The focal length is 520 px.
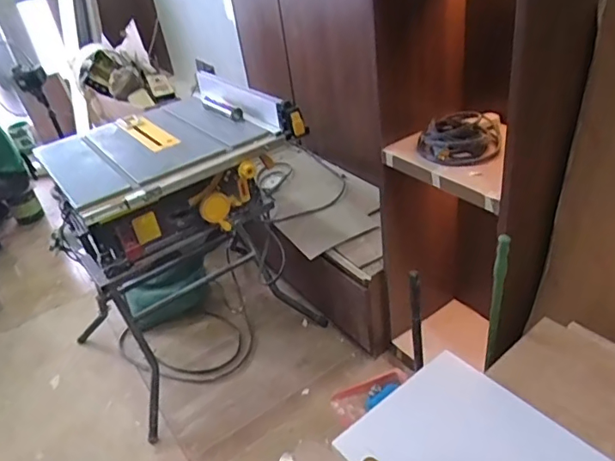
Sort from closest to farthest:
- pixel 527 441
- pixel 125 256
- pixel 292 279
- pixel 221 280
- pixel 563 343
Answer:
pixel 527 441 → pixel 563 343 → pixel 125 256 → pixel 292 279 → pixel 221 280

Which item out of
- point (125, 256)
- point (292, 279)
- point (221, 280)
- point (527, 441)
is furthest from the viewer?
point (221, 280)

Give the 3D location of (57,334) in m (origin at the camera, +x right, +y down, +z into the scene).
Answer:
(-1.100, 0.455, 2.266)

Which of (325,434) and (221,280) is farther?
(221,280)

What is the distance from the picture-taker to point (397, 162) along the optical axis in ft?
4.66

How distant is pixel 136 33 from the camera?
2.55 metres

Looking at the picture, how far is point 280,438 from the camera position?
65.74 inches

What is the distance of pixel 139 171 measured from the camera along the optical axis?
1566 mm

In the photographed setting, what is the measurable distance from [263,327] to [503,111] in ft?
4.00

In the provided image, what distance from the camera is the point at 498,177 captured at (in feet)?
4.10

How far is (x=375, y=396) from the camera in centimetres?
172.9

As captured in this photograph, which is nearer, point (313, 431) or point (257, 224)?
point (313, 431)

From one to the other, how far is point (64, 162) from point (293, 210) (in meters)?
0.90

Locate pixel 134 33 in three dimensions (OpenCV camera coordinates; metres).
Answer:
(-0.859, -0.978, 2.560)

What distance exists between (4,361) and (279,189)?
138.0 centimetres

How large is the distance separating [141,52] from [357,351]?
5.756 ft

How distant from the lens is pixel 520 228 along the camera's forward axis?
128.1 centimetres

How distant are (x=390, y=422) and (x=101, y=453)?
1204 mm

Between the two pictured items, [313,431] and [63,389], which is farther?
[63,389]

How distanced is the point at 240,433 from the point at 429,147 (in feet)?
3.68

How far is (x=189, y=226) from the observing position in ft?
5.92

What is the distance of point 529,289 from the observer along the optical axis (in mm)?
1384

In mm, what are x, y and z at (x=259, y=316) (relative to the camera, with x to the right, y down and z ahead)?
(-209, 379, 2266)
